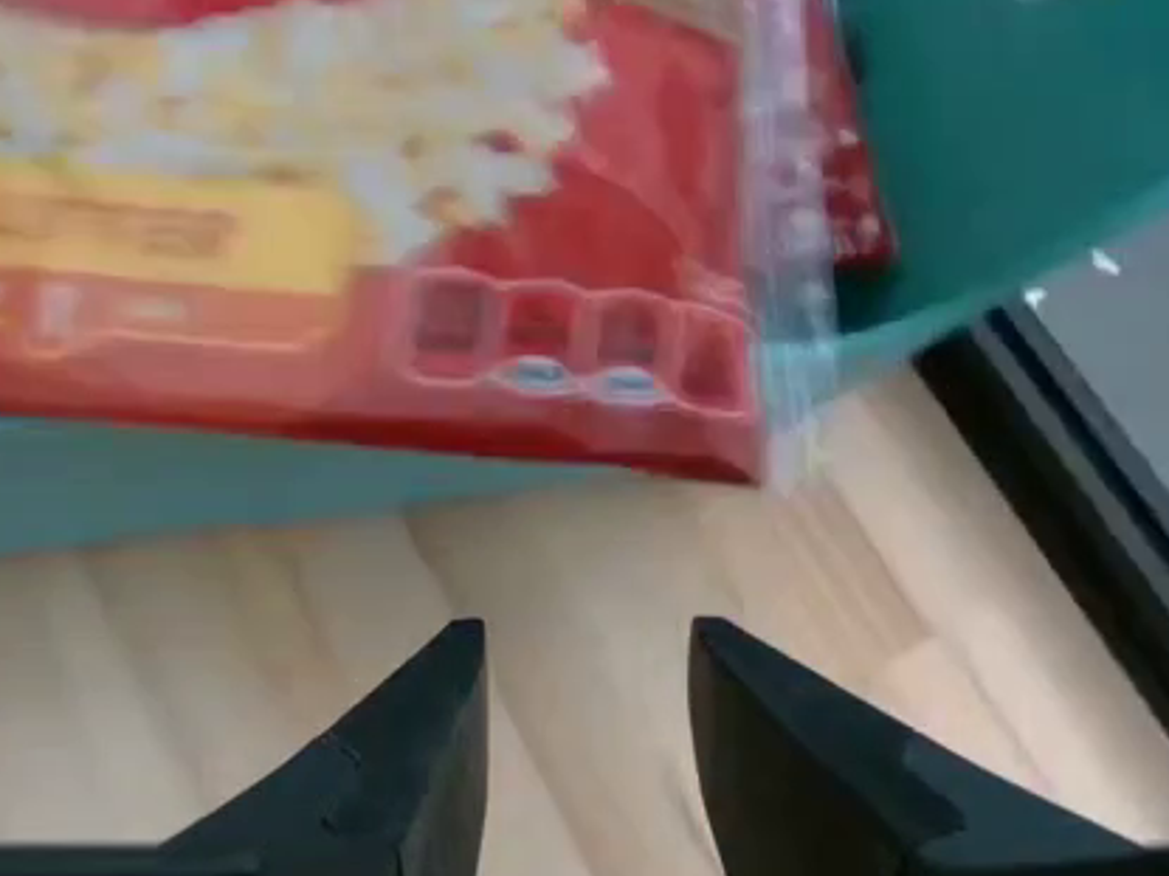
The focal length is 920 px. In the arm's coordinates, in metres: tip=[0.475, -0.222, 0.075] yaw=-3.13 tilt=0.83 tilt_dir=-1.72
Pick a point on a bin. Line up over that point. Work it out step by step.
Bin: pixel (1142, 153)
Spot straight below the gripper: (502, 758)
Gap right in the picture ≈ 0.070 m
Gap up in the picture ≈ 0.063 m
Picture right, in the arm's axes = (cos(yaw), sin(yaw)) = (cos(-3.13), sin(-3.13)) = (-1.000, -0.012)
Picture up, in the arm's axes = (-sin(yaw), cos(yaw)) = (0.012, -1.000)
Move = gap right × picture right + gap up × picture up = 0.070 × (-1.000, -0.012) + 0.063 × (0.012, -1.000) = (-0.069, -0.064) m
Target = tip + move = (0.475, -0.222) + (-0.069, -0.064) = (0.406, -0.286) m
Distance to move = √((-0.069)² + (-0.064)²) = 0.094 m
Lined up before the move (within 0.02 m)? 0.094 ≥ 0.02, so no
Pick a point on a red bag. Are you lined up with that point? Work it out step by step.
Red bag: pixel (207, 238)
Spot straight below the gripper: (502, 758)
Gap right in the picture ≈ -0.050 m
Gap up in the picture ≈ 0.045 m
Picture right, in the arm's axes = (cos(yaw), sin(yaw)) = (cos(-3.13), sin(-3.13)) = (-1.000, -0.012)
Picture up, in the arm's axes = (-sin(yaw), cos(yaw)) = (0.012, -1.000)
Move = gap right × picture right + gap up × picture up = -0.050 × (-1.000, -0.012) + 0.045 × (0.012, -1.000) = (0.051, -0.044) m
Target = tip + move = (0.475, -0.222) + (0.051, -0.044) = (0.526, -0.266) m
Distance to move = √(0.051² + (-0.044)²) = 0.067 m
Lined up (within 0.02 m)? 0.067 ≥ 0.02, so no
